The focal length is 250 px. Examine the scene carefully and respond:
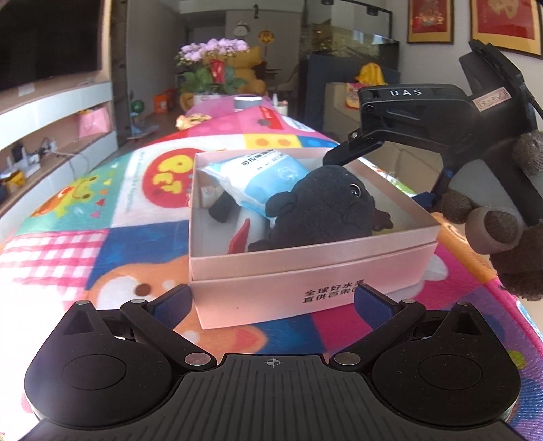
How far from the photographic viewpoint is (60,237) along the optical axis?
0.776 feet

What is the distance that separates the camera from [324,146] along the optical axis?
452 millimetres

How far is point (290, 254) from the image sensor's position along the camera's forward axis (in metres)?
0.138

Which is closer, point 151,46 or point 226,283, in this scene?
point 226,283

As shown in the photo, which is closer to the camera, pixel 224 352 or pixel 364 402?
pixel 364 402

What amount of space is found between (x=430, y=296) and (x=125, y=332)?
0.240 m

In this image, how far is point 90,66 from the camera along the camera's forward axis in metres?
1.548

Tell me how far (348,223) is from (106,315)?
0.154 meters

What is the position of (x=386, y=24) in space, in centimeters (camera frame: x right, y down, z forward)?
(128.4, -223.6, 197.9)

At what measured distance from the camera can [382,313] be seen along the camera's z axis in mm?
103

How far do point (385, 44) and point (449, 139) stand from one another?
9.306 ft

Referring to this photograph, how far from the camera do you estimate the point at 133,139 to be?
7.955 ft

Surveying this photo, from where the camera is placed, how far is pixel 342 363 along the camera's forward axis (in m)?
0.059

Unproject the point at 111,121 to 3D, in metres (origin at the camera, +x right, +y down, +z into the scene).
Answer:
(-1.594, -1.013, 2.008)

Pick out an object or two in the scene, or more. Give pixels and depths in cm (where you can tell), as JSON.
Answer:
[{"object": "blue-and-white packet", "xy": [258, 176]}, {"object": "pink box", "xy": [305, 268], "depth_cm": 14.5}, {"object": "black plush toy", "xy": [326, 204], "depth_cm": 17.4}, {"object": "colourful mat", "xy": [102, 210], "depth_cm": 28.4}, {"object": "flower pot", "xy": [214, 71], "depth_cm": 118.0}, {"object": "grey tape roll", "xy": [248, 102], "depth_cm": 52.1}]

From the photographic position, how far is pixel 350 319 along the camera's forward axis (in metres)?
0.184

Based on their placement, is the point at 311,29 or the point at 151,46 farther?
the point at 151,46

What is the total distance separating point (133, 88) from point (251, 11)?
3.232 meters
